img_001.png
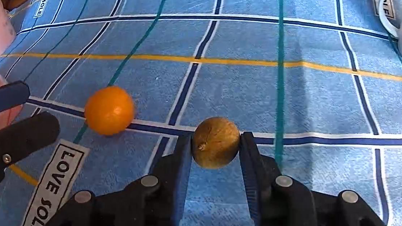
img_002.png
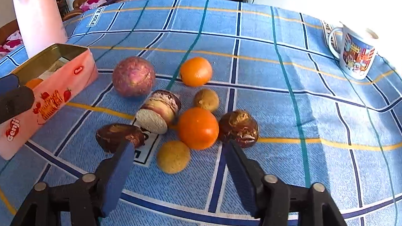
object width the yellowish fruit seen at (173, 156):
1 inch
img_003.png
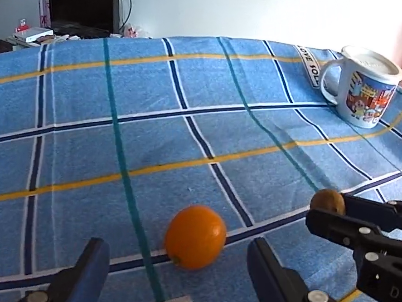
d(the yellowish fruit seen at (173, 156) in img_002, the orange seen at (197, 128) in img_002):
1 inch
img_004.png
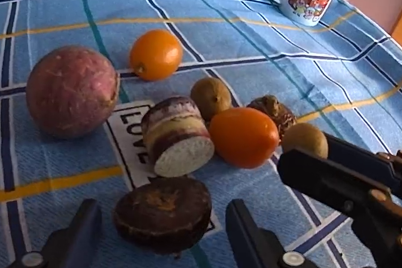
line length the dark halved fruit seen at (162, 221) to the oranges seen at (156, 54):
5 inches
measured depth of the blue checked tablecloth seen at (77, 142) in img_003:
10 inches
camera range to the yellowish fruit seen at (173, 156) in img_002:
5 inches
